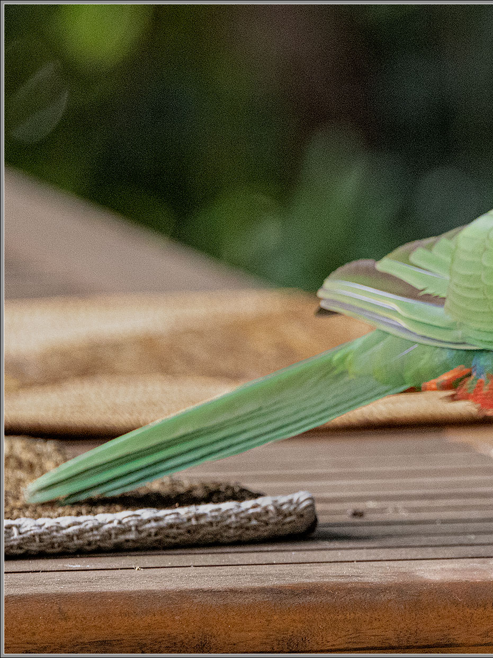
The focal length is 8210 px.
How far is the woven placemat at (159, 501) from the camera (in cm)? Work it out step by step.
Endpoints: (3, 495), (313, 495)
True span ~ 11.6 cm
Span in the image = 313 - 3 = 310 px
Distance from the camera = focal length * true span / span in the image = 8210 * 11.6 / 310 = 307.2 cm
